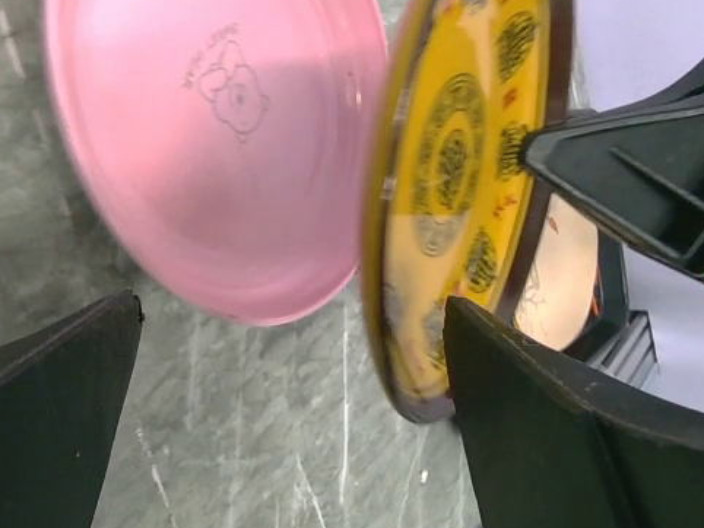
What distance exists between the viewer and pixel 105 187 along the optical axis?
0.175 metres

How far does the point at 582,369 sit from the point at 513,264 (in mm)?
141

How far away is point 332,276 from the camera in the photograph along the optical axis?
275 mm

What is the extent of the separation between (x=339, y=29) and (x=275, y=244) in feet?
0.396

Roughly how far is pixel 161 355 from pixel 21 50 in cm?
14.1

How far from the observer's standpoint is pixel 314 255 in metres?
0.278

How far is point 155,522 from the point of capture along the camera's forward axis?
0.832 feet

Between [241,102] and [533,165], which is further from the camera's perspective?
[241,102]

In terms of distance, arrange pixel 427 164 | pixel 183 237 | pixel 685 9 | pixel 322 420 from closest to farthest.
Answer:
pixel 427 164, pixel 183 237, pixel 322 420, pixel 685 9

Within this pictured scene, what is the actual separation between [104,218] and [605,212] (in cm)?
18.8

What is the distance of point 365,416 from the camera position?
358 millimetres

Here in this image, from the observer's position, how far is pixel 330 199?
29.3 cm

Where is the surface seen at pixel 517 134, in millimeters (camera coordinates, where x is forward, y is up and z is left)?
(219, 49, -63)

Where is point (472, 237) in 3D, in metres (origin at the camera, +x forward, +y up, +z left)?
(0.209, 0.010, -0.043)

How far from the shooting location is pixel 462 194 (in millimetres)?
194

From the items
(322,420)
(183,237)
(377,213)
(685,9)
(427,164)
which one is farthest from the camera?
(685,9)

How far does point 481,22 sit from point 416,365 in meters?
0.103

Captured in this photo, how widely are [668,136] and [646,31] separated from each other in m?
0.501

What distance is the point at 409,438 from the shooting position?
390mm

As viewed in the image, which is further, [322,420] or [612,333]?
[612,333]

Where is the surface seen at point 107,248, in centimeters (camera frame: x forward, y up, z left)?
(23.9, 0.7, 10.5)

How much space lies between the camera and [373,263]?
0.409 feet
